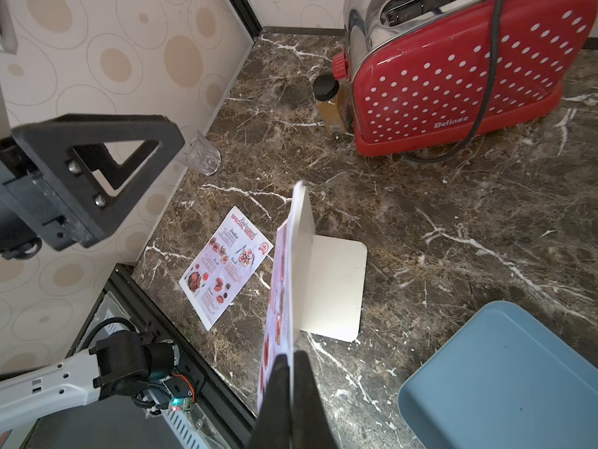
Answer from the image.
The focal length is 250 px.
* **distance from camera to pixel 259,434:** 6.0 centimetres
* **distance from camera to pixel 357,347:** 38.9 centimetres
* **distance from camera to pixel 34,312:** 55.7 centimetres
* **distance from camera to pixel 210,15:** 63.2 centimetres
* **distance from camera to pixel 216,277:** 52.6 centimetres
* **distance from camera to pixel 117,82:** 52.7 centimetres
